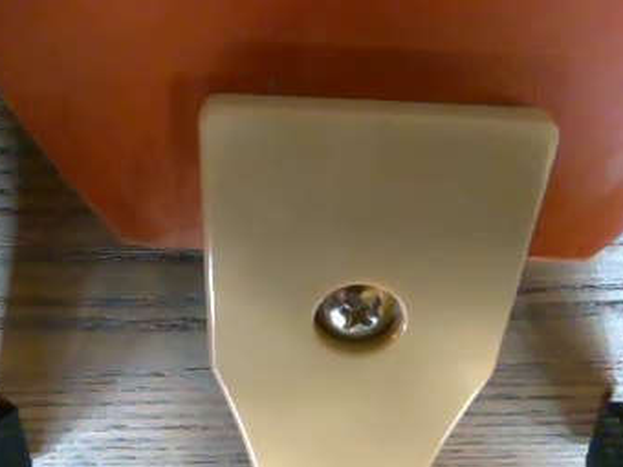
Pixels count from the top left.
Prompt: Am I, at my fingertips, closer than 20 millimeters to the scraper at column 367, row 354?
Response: no

